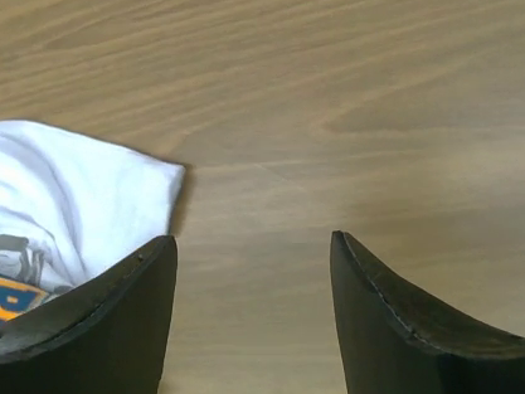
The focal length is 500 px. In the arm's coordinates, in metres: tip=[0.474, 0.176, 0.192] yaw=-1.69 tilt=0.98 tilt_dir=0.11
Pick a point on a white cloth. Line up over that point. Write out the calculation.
White cloth: at (35, 208)
Where the gripper would land: (349, 229)
Gap right in the picture ≈ -0.231 m
Gap up in the picture ≈ 0.016 m
Picture right, in the arm's axes = (cos(yaw), sin(yaw)) = (cos(-1.69), sin(-1.69)) = (-0.119, -0.993)
Picture up, in the arm's axes = (-sin(yaw), cos(yaw)) = (0.993, -0.119)
Move = gap right × picture right + gap up × picture up = -0.231 × (-0.119, -0.993) + 0.016 × (0.993, -0.119) = (0.043, 0.227) m
Goal = tip + move = (0.474, 0.176) + (0.043, 0.227) = (0.517, 0.403) m
Length of the move = √(0.043² + 0.227²) = 0.231 m
Already lined up (within 0.02 m)? 0.231 ≥ 0.02, so no
